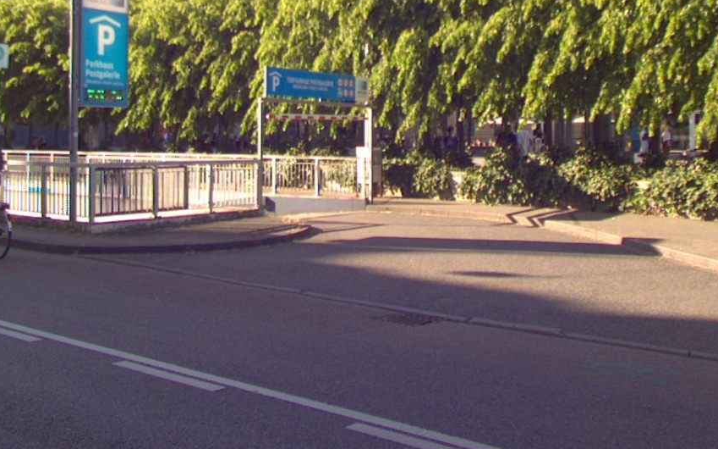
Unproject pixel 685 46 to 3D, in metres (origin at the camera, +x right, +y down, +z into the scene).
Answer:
(5.54, -2.97, 14.65)

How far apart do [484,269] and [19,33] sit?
26.9 m

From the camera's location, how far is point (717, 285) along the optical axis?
9.69m

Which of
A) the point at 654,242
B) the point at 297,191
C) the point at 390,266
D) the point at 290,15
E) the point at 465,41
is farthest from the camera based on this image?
the point at 297,191

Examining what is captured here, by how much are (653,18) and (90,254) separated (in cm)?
1023

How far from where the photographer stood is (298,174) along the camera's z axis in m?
24.5

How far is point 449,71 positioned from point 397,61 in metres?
1.17

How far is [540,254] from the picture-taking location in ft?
39.1

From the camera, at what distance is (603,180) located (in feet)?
54.5

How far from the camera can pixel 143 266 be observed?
11002 mm

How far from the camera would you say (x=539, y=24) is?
16.8 m

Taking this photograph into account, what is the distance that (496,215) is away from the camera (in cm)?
1682

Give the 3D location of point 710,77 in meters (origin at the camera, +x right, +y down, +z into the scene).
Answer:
(5.97, -2.45, 14.73)

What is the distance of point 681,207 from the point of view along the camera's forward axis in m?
15.6

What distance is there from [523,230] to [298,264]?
5.23 m

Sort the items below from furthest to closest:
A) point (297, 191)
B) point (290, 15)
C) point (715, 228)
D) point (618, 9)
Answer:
point (297, 191), point (290, 15), point (618, 9), point (715, 228)

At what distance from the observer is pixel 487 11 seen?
1809 centimetres

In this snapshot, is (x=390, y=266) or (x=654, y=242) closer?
(x=390, y=266)

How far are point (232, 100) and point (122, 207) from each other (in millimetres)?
13323

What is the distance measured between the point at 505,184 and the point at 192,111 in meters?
12.8

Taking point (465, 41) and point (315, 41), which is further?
point (315, 41)

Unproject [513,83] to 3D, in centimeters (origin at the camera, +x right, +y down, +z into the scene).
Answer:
(312, -279, 1725)
